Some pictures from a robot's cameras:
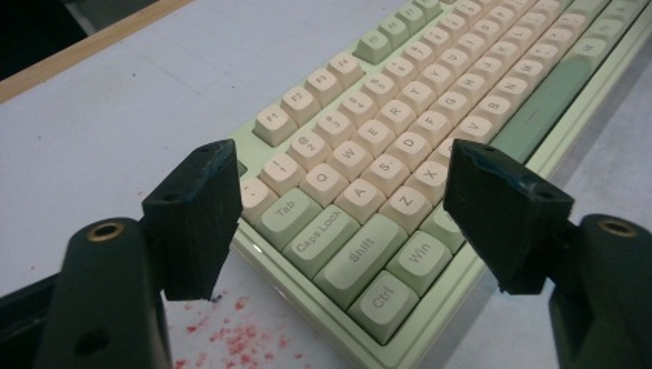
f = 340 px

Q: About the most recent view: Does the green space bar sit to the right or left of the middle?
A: Right.
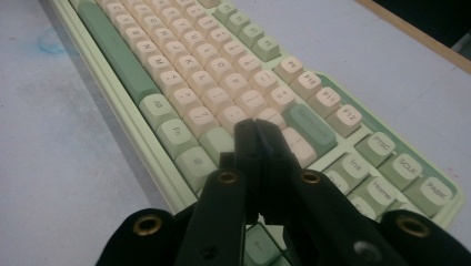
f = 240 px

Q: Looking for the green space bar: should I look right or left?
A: Left.
